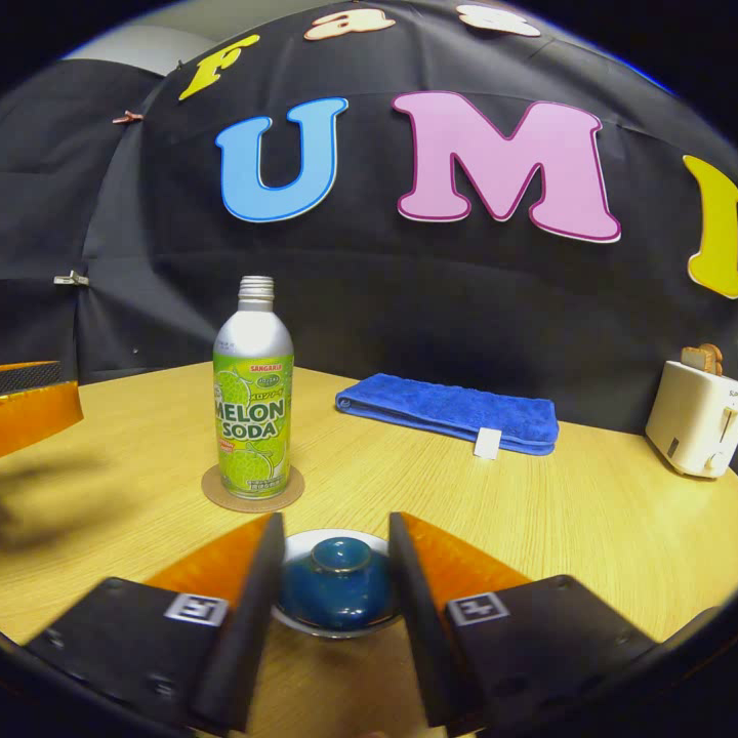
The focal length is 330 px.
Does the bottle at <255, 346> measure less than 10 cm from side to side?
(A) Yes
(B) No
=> A
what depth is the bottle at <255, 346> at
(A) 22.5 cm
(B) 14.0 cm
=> A
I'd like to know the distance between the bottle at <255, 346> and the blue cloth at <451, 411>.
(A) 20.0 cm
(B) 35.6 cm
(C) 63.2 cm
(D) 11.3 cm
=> B
